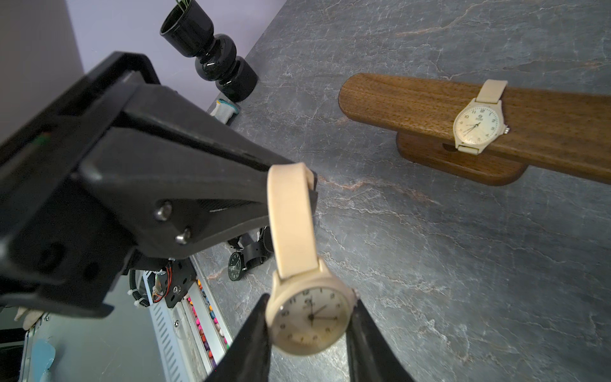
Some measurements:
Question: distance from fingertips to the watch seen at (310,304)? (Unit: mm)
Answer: Roughly 25 millimeters.

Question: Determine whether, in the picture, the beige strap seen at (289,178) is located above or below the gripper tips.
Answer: Above.

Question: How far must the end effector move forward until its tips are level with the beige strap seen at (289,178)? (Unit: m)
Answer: Roughly 0.008 meters.

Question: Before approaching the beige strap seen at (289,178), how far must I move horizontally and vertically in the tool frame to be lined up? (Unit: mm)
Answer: 7 millimeters left, 56 millimeters up.

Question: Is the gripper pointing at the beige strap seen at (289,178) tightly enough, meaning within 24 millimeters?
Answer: No.

